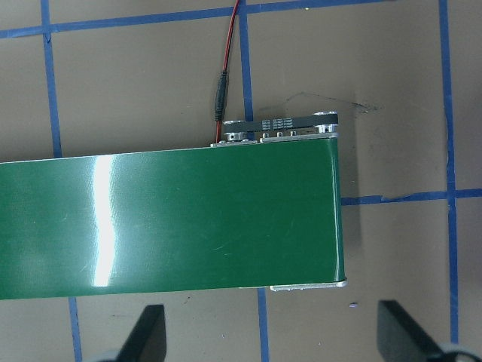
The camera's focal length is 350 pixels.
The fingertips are 272 millimetres off the tabletop.
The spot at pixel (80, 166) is 65 millimetres above the tabletop.
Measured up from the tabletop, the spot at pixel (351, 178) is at 0 millimetres.
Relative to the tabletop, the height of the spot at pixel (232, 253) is 67 millimetres.
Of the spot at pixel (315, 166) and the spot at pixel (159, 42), the spot at pixel (315, 166) is higher.
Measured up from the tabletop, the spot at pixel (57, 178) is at 65 millimetres.
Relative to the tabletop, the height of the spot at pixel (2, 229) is 67 millimetres.
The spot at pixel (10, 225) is 67 millimetres above the tabletop.
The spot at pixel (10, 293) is 70 millimetres above the tabletop.
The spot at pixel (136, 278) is 68 millimetres above the tabletop.
